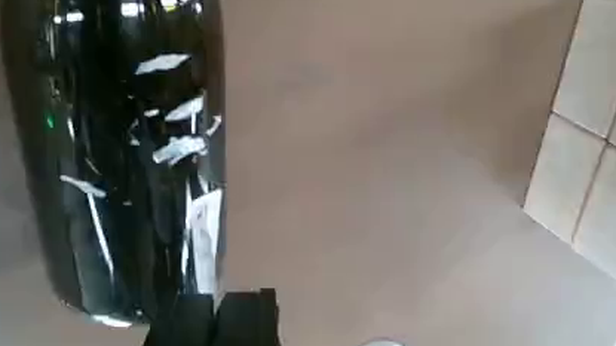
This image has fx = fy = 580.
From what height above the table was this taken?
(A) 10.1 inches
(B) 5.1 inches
A
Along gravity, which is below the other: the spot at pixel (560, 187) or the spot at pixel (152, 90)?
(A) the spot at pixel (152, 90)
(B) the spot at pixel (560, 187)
B
